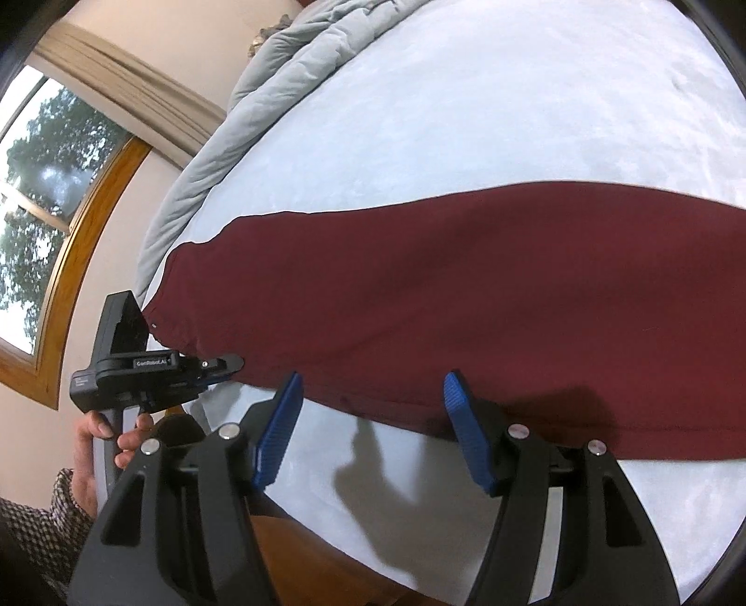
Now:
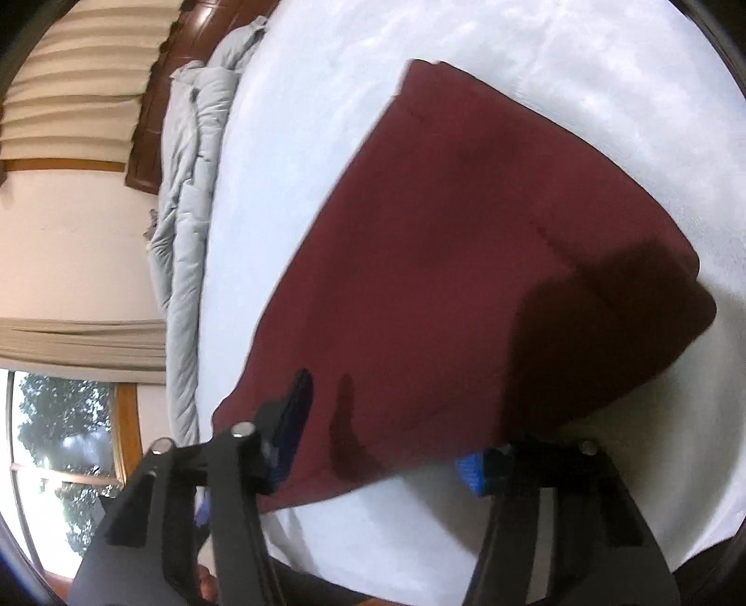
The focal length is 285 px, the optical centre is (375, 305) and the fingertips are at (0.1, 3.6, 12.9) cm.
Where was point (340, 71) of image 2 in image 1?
[688, 102]
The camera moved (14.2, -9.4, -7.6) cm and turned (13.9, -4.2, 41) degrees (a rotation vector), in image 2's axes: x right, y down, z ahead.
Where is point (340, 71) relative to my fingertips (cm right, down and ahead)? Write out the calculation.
In image 1: (688, 102)
Lens distortion: too large to triangulate
Depth by eye ≈ 19.0 cm
Right of the camera ≈ -3.2 cm
Down from the camera ≈ -21.0 cm
Offset = (right, down, depth) − fingertips = (-3.2, -21.0, 19.0) − (0.1, 3.6, 12.9) = (-3.3, -24.6, 6.1) cm
Between the fingers? no
